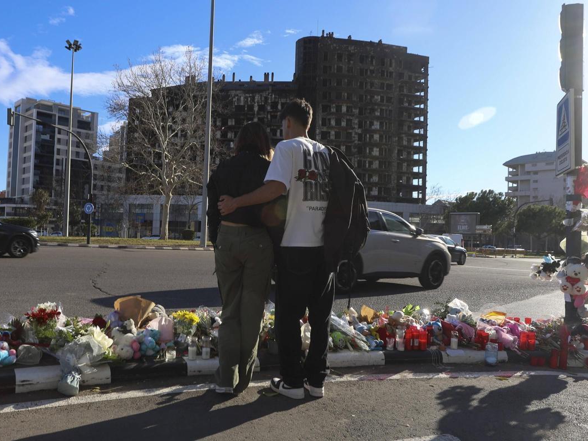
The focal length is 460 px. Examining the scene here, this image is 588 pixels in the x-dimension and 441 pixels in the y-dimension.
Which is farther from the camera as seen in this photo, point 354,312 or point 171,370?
point 354,312

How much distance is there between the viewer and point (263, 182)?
315cm

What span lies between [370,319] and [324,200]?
6.69 feet

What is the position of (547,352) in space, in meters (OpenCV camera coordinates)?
(2.40, 1.25, 4.44)

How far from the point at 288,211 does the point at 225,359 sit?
1084 millimetres

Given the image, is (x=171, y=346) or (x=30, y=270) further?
(x=30, y=270)

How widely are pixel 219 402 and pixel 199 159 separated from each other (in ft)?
107

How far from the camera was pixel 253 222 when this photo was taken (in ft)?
10.2

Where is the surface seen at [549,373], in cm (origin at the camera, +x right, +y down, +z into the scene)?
(220, 132, 405)

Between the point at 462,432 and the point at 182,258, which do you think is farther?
the point at 182,258

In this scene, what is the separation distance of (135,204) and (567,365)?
6404 cm

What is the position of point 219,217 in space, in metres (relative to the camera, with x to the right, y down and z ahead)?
(-0.52, -0.02, 3.21)

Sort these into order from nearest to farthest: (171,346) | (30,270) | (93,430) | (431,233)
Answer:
(93,430) → (171,346) → (30,270) → (431,233)

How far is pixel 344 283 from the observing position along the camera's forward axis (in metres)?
8.59

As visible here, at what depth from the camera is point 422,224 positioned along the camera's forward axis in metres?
75.1

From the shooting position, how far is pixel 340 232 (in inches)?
123

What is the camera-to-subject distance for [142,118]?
32.1 meters

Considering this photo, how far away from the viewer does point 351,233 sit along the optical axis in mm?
3252

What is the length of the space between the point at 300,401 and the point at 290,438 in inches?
23.1

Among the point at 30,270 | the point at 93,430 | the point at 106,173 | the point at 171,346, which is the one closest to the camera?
the point at 93,430

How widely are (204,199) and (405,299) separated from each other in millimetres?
18946

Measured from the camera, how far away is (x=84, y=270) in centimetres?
1109

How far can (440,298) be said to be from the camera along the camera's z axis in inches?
349
